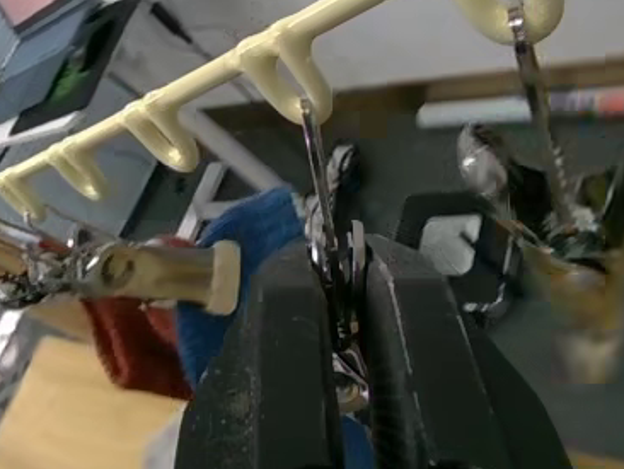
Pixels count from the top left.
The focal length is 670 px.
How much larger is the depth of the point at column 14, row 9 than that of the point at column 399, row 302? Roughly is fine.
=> approx. 1.25 m
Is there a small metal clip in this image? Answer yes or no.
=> yes
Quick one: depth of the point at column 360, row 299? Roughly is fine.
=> approx. 0.09 m
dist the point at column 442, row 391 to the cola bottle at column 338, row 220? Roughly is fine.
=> There isn't a cola bottle in this view.
